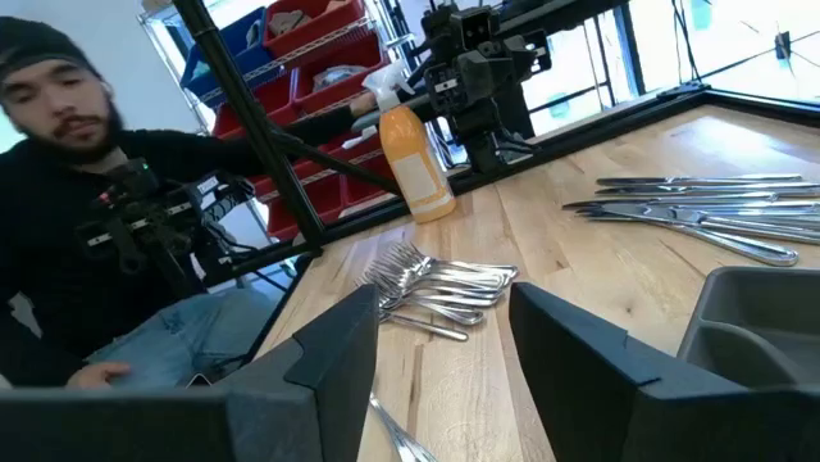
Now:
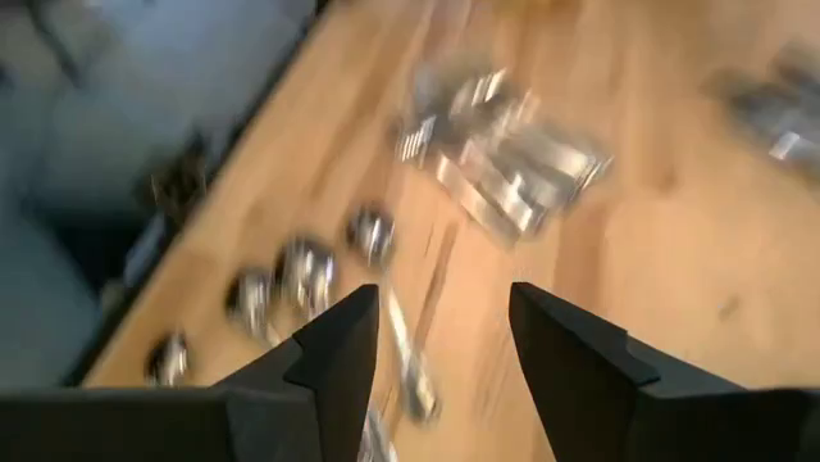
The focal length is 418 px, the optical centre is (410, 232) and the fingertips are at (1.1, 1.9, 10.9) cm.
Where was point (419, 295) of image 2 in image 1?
[403, 405]
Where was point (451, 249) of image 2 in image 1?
[421, 362]
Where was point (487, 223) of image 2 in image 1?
[445, 330]
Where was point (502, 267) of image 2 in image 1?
[463, 356]
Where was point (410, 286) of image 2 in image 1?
[396, 403]
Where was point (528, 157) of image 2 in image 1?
[461, 282]
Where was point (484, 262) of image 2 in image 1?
[448, 357]
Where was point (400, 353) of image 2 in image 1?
[399, 449]
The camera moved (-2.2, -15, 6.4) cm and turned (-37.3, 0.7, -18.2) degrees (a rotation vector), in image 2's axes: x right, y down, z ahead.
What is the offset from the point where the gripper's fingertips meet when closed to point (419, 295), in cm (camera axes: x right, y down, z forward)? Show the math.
Same point in image 1: (403, 405)
Lens distortion: small
Without the rotation = (403, 405) rotated by (37.3, -0.7, 18.2) degrees = (390, 115)
Shift in y = 115 - 295 = -180 px
Pixels from centre = 115 - 232 = -117 px
Depth = (focal length * move down - pixels from centre * move ahead) / shift = (418 * (-15) - (-117) * 6.4) / (-180) = (-6270 - (-748.8)) / (-180) = -5521.2 / (-180) = 30.7 cm
Right of the camera = (x - centre x) * depth / focal length = (419 - 410) * 30.7 / 418 = 0.7 cm
Down from the camera = (y - centre y) * depth / focal length = (295 - 232) * 30.7 / 418 = 4.6 cm
Offset = (right, down, depth) - fingertips = (0.7, 4.6, 30.7) - (1.1, 1.9, 10.9) = (-0.4, 2.7, 19.8) cm
Would closing now pinch that exact spot? no
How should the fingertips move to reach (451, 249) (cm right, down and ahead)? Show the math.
Same point in image 1: (421, 362)
Lens distortion: small
Without the rotation = (421, 362) rotated by (37.3, -0.7, 18.2) degrees = (419, 80)
Shift in y = 80 - 249 = -169 px
Pixels from centre = 80 - 232 = -152 px
Depth = (focal length * move down - pixels from centre * move ahead) / shift = (418 * (-15) - (-152) * 6.4) / (-169) = (-6270 - (-972.8)) / (-169) = -5297.2 / (-169) = 31.3 cm
Right of the camera = (x - centre x) * depth / focal length = (451 - 410) * 31.3 / 418 = 3.1 cm
Down from the camera = (y - centre y) * depth / focal length = (249 - 232) * 31.3 / 418 = 1.3 cm
Offset = (right, down, depth) - fingertips = (3.1, 1.3, 31.3) - (1.1, 1.9, 10.9) = (2.0, -0.6, 20.4) cm
Would closing now pinch that exact spot? no
